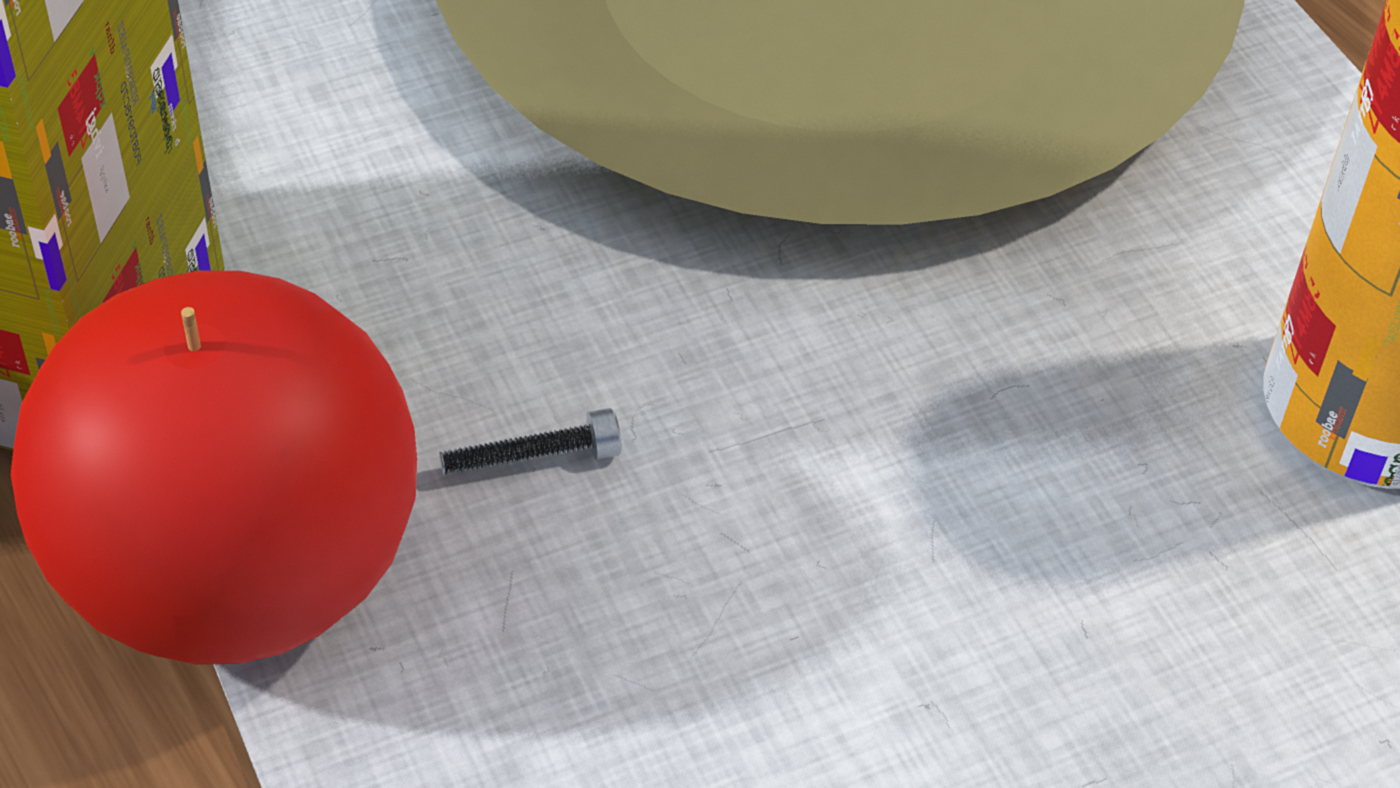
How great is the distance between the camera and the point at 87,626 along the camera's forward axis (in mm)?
526

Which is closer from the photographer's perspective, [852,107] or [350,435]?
[350,435]

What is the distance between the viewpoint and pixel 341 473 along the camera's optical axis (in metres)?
0.475

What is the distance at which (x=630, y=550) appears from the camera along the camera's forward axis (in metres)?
0.541

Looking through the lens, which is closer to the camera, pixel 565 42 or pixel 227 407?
pixel 227 407

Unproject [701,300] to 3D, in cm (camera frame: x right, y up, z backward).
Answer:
(0.0, 2.3, -59.0)

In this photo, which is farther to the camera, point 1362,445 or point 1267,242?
point 1267,242

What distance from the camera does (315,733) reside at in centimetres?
50.7

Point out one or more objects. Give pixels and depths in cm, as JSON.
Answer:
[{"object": "bolt", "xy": [541, 444], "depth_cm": 55.0}]

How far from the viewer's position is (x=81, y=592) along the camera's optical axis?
1.570 ft

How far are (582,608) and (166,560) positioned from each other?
0.102 m

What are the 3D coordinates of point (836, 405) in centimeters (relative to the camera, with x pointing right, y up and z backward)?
(3.2, -0.3, -57.0)

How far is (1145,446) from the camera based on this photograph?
1.854 ft

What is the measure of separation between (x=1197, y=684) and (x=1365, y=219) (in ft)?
0.349

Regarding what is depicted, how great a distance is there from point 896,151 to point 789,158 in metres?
0.028

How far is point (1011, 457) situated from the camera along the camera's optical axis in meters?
0.561

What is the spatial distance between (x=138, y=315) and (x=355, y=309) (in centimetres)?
10.7

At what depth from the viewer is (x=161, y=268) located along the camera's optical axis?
551mm
